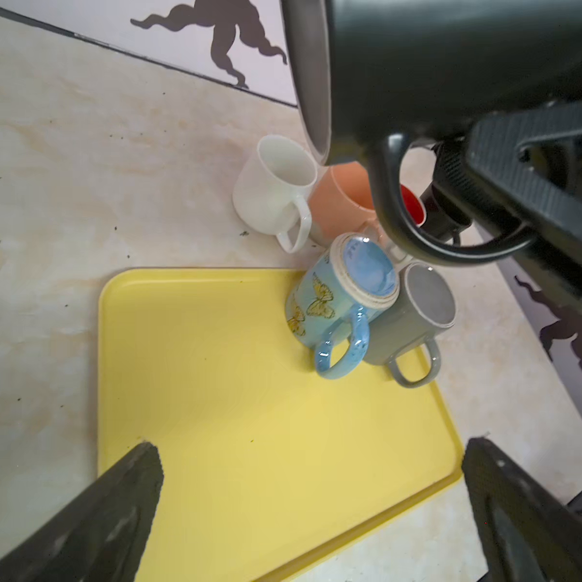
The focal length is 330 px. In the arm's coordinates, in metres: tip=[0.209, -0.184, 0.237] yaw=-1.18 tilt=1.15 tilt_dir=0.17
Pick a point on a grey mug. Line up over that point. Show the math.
Grey mug: at (408, 323)
Going straight down, the gripper lands at: (181, 509)
Error right in the image ≈ 0.183 m
Error up in the image ≈ 0.151 m
Image right, in the arm's axes = (cos(yaw), sin(yaw)) = (cos(-1.18), sin(-1.18)) = (0.381, -0.925)
Image up, in the arm's axes = (-sin(yaw), cos(yaw)) = (0.925, 0.381)
Move = error right * image right + error up * image up = 0.183 * (0.381, -0.925) + 0.151 * (0.925, 0.381) = (0.209, -0.112) m
New position = tip + move = (0.209, -0.184) + (0.209, -0.112) = (0.418, -0.296) m
Distance to move = sqrt(0.209^2 + (-0.112)^2) = 0.237 m
Already lined up (within 0.02 m)? 0.237 >= 0.02, so no
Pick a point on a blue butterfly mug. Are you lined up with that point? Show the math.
Blue butterfly mug: at (323, 301)
Going straight down, the gripper lands at: (181, 509)
Error right in the image ≈ 0.091 m
Error up in the image ≈ 0.160 m
Image right, in the arm's axes = (cos(yaw), sin(yaw)) = (cos(-1.18), sin(-1.18)) = (0.381, -0.925)
Image up, in the arm's axes = (-sin(yaw), cos(yaw)) = (0.925, 0.381)
Move = error right * image right + error up * image up = 0.091 * (0.381, -0.925) + 0.160 * (0.925, 0.381) = (0.183, -0.023) m
New position = tip + move = (0.209, -0.184) + (0.183, -0.023) = (0.392, -0.207) m
Distance to move = sqrt(0.183^2 + (-0.023)^2) = 0.184 m
Lined up (within 0.02 m)? 0.184 >= 0.02, so no
